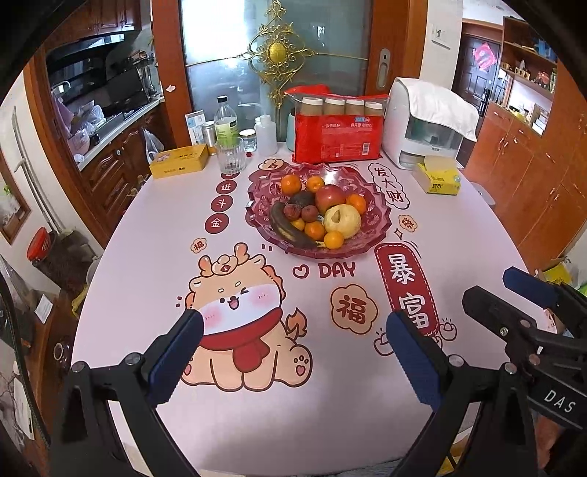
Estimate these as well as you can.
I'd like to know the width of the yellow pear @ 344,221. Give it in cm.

Just about 7.1 centimetres.

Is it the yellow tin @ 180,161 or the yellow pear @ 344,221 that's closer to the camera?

The yellow pear, by the look of it.

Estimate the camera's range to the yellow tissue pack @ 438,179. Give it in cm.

Estimated at 53.0 centimetres.

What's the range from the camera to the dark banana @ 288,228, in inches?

It's roughly 15.2 inches from the lens.

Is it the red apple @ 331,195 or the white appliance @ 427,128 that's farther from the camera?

The farther one is the white appliance.

